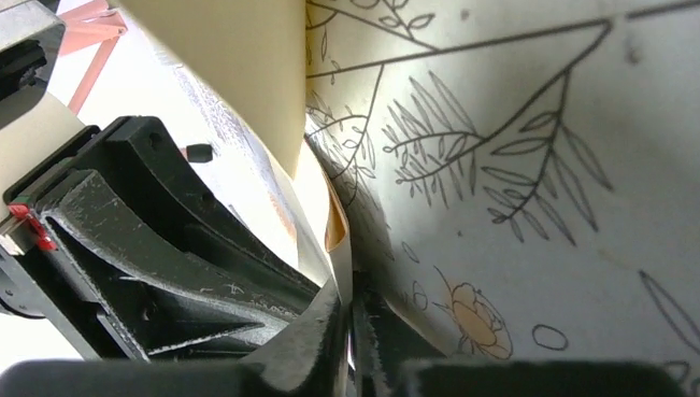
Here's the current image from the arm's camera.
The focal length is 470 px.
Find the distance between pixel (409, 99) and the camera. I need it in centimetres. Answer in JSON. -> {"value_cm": 7.1}
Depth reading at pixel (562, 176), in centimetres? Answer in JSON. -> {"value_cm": 4.9}
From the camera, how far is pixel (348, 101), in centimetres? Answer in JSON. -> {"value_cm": 9.3}
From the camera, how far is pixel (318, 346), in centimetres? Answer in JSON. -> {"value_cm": 8.3}
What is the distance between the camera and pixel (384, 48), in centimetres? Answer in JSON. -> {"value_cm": 7.0}
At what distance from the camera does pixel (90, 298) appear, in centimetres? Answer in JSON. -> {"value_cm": 17.3}
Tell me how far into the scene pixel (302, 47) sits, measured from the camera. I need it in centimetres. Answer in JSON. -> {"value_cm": 9.6}
